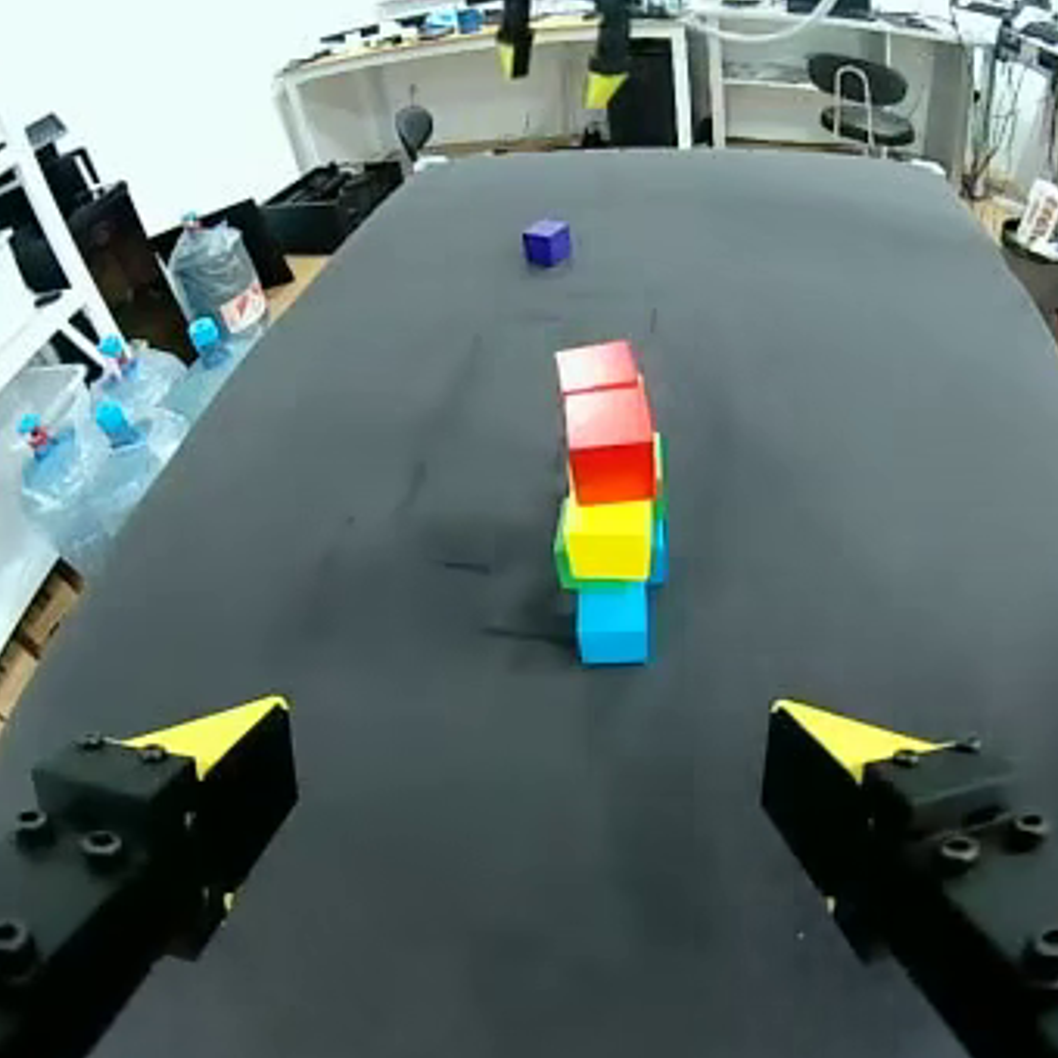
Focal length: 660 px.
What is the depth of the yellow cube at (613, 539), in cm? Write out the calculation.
Physical size ≈ 3.4 cm
Opposite edges: (561, 539), (651, 539)
Size in the image = 651 - 561 = 90 px
Depth = focal length × physical size / size in the image = 660 × 3.4 / 90 = 24.9 cm
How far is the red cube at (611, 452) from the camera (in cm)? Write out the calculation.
Physical size ≈ 4.2 cm
Opposite edges: (604, 390), (617, 502)
Size in the image = √((617 - 604)² + (502 - 390)²) = 113 px
Depth = focal length × physical size / size in the image = 660 × 4.2 / 113 = 24.5 cm
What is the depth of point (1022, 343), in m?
0.404
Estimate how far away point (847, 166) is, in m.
0.669
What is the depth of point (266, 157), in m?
2.536
